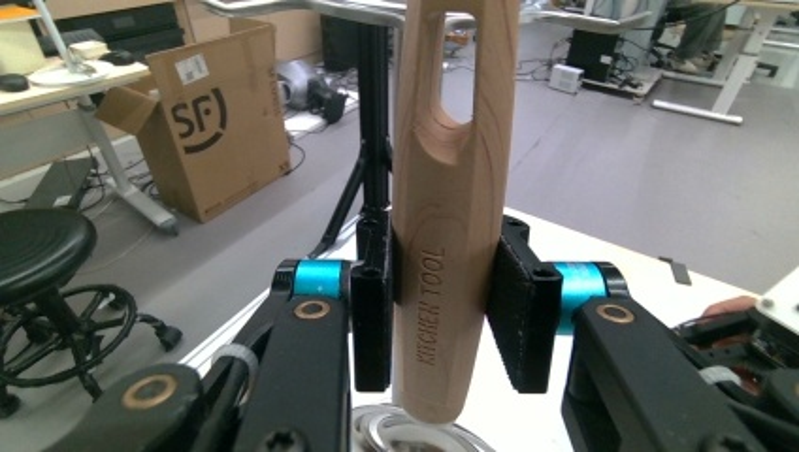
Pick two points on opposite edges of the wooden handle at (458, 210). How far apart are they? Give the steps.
Real size ≈ 2.4 cm
Endpoints: (393, 207), (502, 213)
Apparent size = √((502 − 393)² + (213 − 207)²) = 109 px
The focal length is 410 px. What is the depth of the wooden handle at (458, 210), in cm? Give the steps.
Depth = focal length × real size ÷ apparent size = 410 × 2.4 ÷ 109 = 9.0 cm
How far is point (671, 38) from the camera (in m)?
3.324
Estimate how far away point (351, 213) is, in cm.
165.7
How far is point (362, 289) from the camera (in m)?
0.080
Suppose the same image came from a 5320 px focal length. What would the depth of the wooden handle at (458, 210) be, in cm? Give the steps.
Depth = focal length × real size ÷ apparent size = 5320 × 2.4 ÷ 109 = 117.1 cm
